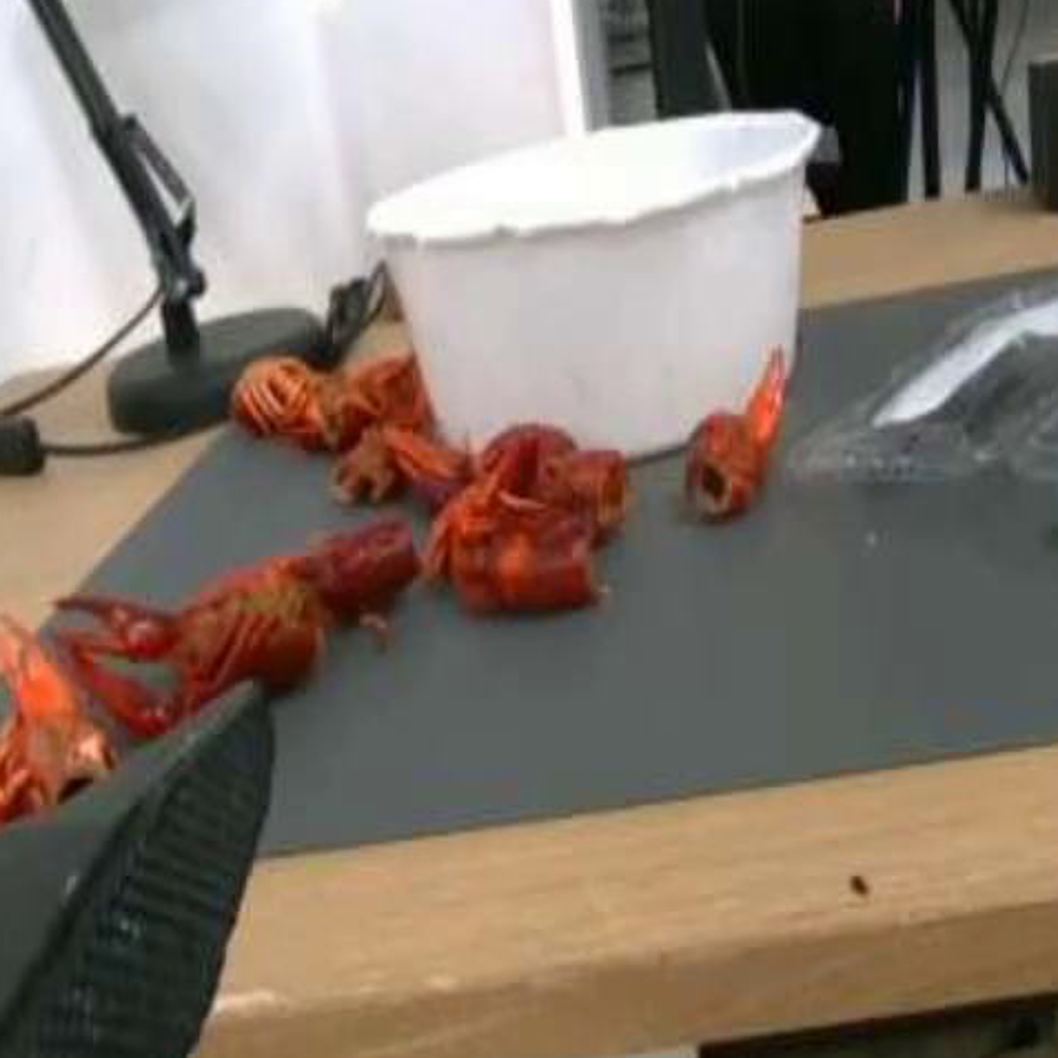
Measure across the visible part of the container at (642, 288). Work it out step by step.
Actual size ~ 18.2 cm
Endpoints: (413, 336), (799, 256)
Size in pixels = sqrt((799 - 413)**2 + (336 - 256)**2) = 394 px
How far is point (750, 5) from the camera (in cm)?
267.8
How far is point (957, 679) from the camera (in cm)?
31.3
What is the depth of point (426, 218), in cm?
58.9
